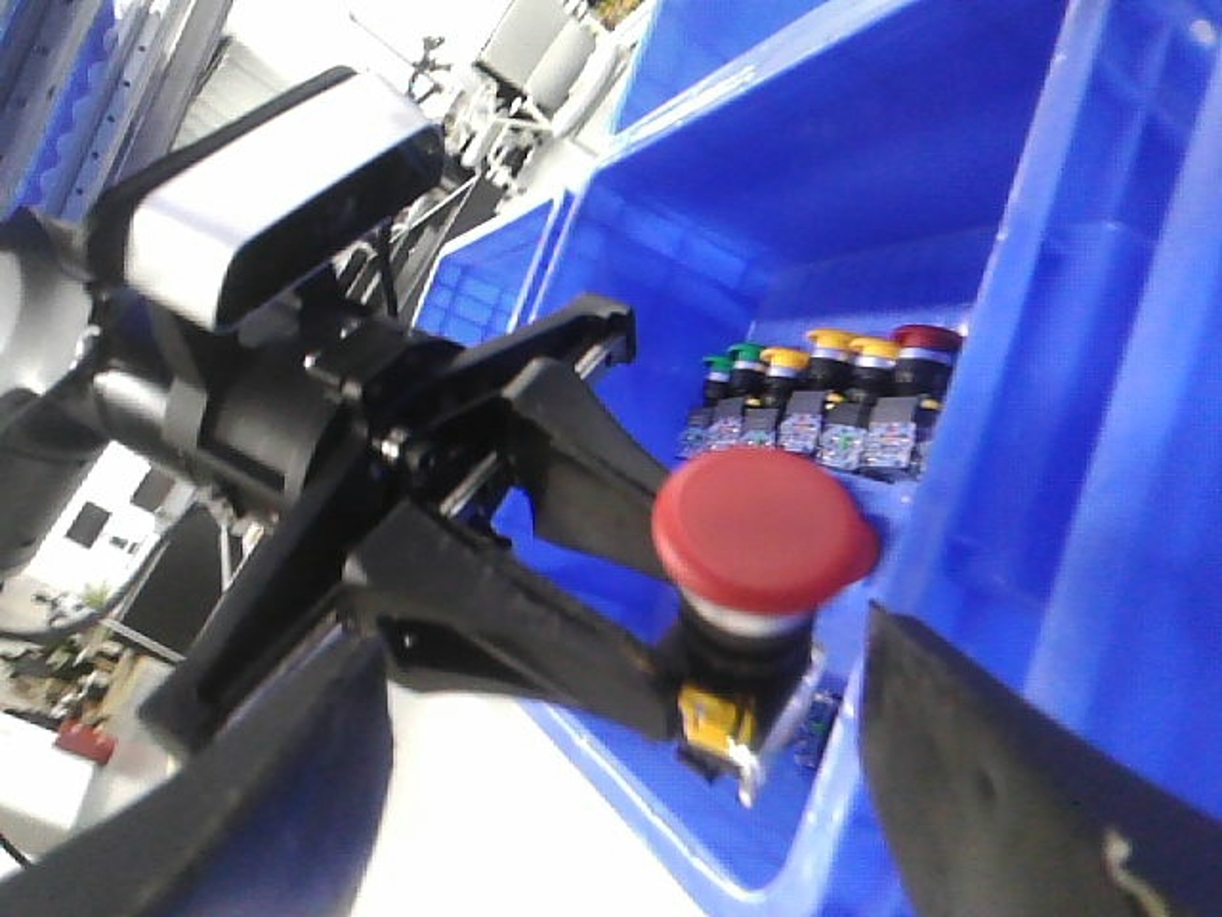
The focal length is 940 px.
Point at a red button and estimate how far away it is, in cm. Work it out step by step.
Position in the image: (760, 533)
Opposite edges: (653, 532), (873, 532)
Size in pixels = 873 − 653 = 220 px
Real size ≈ 4.1 cm
Distance = focal length × real size ÷ size in pixels = 940 × 4.1 ÷ 220 = 17.5 cm
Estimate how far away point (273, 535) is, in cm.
21.2
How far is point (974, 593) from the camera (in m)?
0.252
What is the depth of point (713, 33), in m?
0.661
